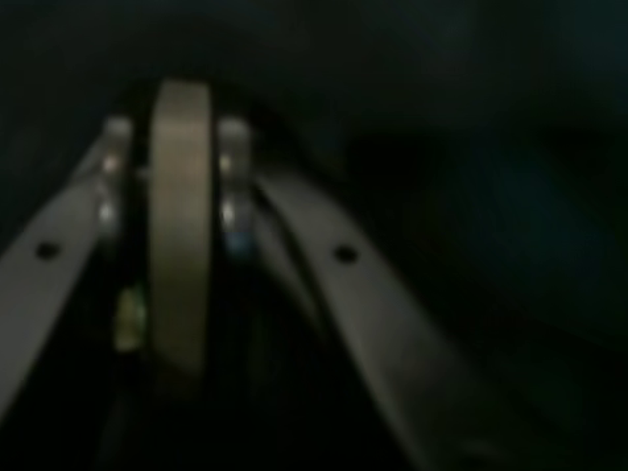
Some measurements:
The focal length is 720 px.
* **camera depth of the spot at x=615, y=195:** 11.5 cm
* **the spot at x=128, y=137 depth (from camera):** 10.0 cm
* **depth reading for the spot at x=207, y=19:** 11.6 cm
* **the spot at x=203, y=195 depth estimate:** 9.5 cm
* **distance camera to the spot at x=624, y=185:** 11.5 cm
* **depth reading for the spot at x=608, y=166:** 11.4 cm
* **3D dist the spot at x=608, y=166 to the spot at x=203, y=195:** 6.0 cm
